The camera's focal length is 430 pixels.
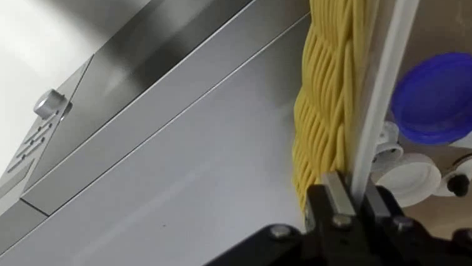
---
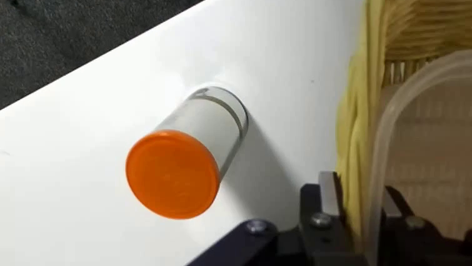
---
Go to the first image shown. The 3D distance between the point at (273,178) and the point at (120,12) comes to 288 millimetres.
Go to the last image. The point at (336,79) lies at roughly 409 millimetres from the camera.
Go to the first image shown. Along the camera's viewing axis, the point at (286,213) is 315 millimetres out.
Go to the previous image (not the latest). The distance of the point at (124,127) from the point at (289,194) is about 123 millimetres.
